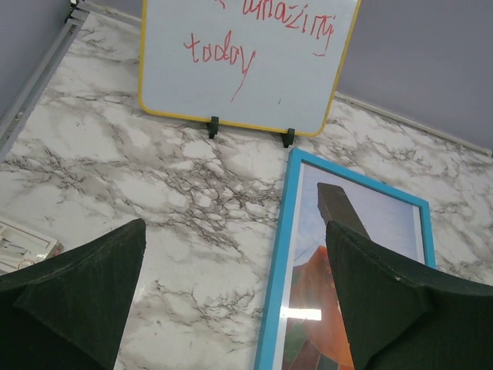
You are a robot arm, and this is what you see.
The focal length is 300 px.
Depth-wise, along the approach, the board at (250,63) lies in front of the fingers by 41.4 cm.
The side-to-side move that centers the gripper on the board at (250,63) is 1.0 cm to the right.
